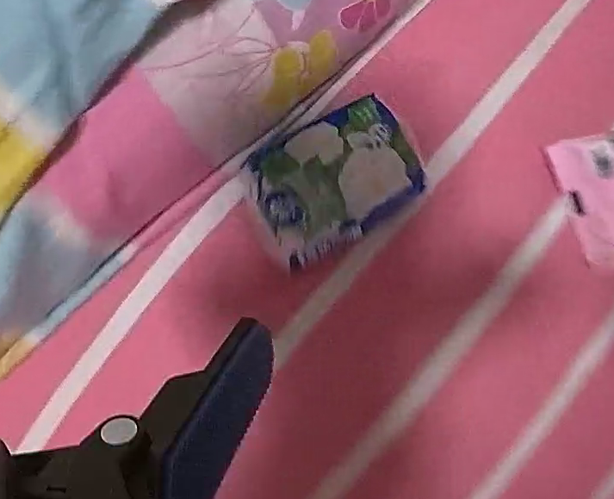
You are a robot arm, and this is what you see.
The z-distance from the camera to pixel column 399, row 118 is 9.8 inches.
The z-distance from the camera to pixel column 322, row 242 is 9.2 inches.
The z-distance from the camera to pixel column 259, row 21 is 6.9 inches.
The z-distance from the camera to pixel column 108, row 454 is 3.2 inches.
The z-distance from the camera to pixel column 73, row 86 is 6.0 inches.
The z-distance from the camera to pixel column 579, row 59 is 9.9 inches.
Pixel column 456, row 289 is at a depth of 9.8 inches.
